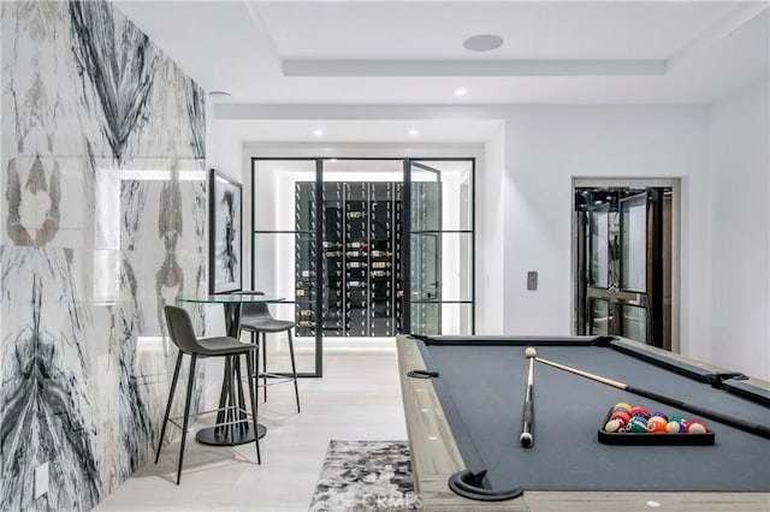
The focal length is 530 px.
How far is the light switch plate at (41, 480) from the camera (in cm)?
215.4
